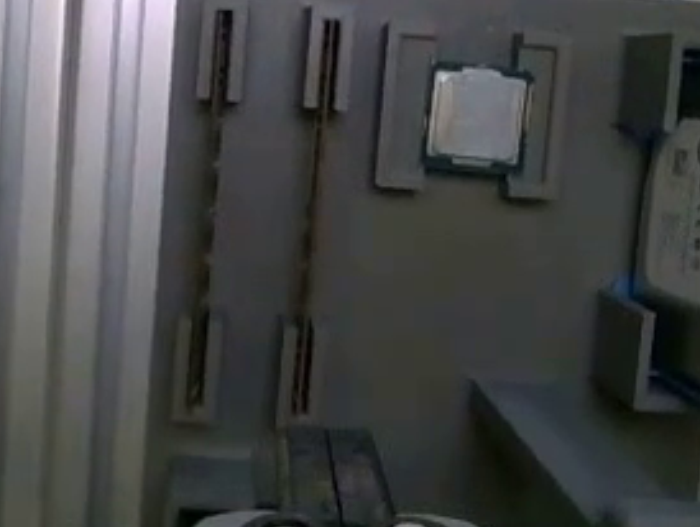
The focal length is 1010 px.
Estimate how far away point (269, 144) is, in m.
0.357
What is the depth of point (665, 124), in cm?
32.6
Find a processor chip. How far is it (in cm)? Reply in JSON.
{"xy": [481, 106], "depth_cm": 34.8}
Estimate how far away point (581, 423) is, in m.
0.356
